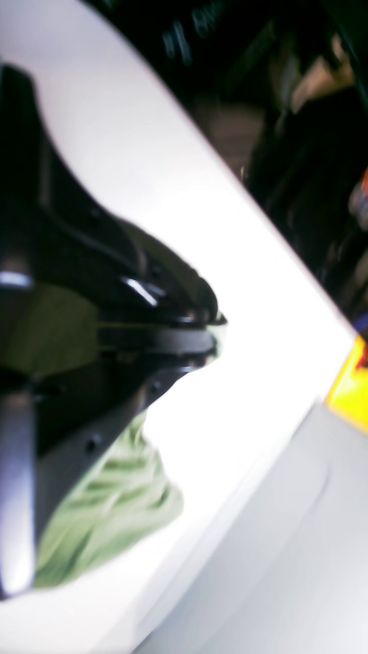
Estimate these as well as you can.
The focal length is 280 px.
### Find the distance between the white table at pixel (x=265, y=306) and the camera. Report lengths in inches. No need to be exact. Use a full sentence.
The distance between the camera and the white table at pixel (x=265, y=306) comes out to 18in.

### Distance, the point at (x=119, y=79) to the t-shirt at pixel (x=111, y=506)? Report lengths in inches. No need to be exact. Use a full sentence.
The distance from the point at (x=119, y=79) to the t-shirt at pixel (x=111, y=506) is 21in.

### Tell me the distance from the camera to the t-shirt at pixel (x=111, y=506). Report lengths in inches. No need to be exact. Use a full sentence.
As far as I can tell, the t-shirt at pixel (x=111, y=506) is 17in from the camera.

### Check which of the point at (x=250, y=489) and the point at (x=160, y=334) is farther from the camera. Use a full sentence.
Depth comparison of the point at (x=250, y=489) and the point at (x=160, y=334): the farther is the point at (x=250, y=489).

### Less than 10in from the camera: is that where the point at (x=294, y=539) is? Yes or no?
No

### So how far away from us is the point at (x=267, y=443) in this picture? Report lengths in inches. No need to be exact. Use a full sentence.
The point at (x=267, y=443) appears at a camera distance of 23in.

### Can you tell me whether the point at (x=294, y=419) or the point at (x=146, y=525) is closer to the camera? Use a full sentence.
In the comparison between the point at (x=294, y=419) and the point at (x=146, y=525), the closer to the camera is the point at (x=146, y=525).

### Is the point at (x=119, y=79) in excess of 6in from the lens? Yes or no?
Yes

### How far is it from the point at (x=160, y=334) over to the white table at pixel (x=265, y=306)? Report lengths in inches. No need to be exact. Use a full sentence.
The real-world distance between the point at (x=160, y=334) and the white table at pixel (x=265, y=306) is approximately 16in.

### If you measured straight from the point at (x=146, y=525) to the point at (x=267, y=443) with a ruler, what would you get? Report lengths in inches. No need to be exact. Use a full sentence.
The real-world distance between the point at (x=146, y=525) and the point at (x=267, y=443) is approximately 11in.

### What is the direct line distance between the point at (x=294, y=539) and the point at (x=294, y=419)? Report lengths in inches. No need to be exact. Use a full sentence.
The vector from the point at (x=294, y=539) to the point at (x=294, y=419) has a length of 9in.

